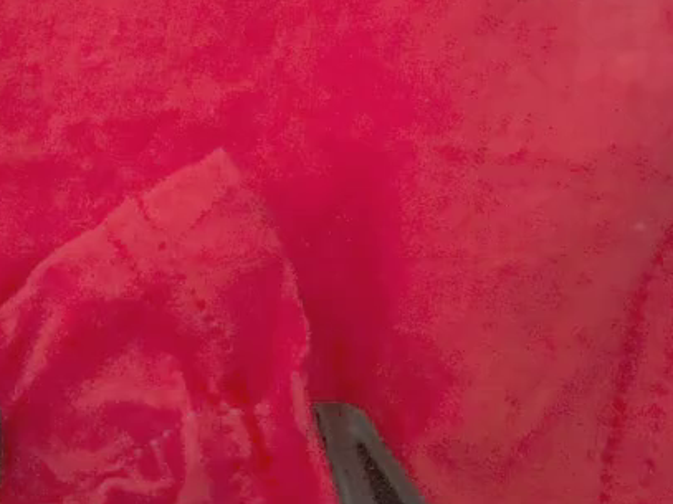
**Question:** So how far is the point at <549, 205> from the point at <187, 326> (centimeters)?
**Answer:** 5 cm

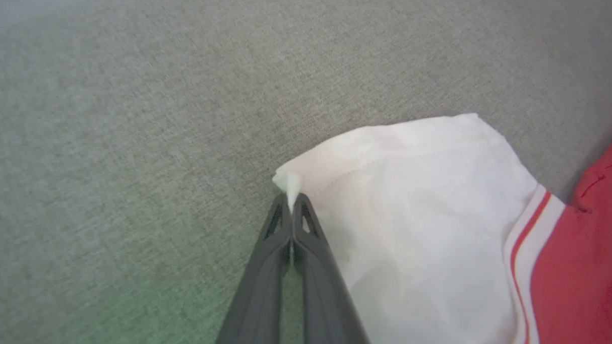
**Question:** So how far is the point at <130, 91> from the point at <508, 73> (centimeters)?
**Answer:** 24 cm

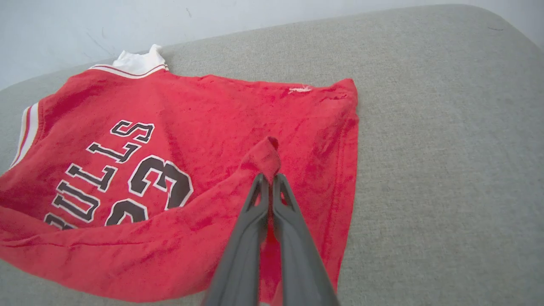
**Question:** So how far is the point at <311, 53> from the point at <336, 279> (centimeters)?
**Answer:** 27 cm

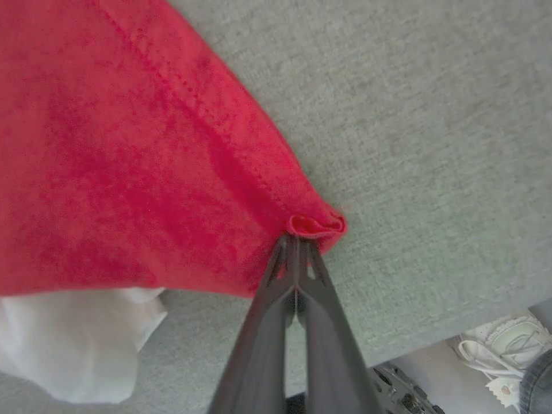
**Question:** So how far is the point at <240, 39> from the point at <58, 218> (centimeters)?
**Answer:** 8 cm

